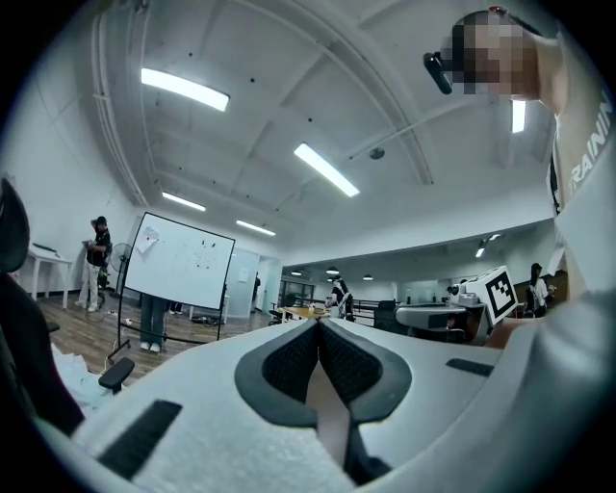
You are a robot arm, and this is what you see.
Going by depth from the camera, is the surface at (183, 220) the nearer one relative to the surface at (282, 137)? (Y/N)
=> N
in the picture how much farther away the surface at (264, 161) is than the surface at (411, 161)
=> Just about 86 cm.
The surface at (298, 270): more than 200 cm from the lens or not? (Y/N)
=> Y
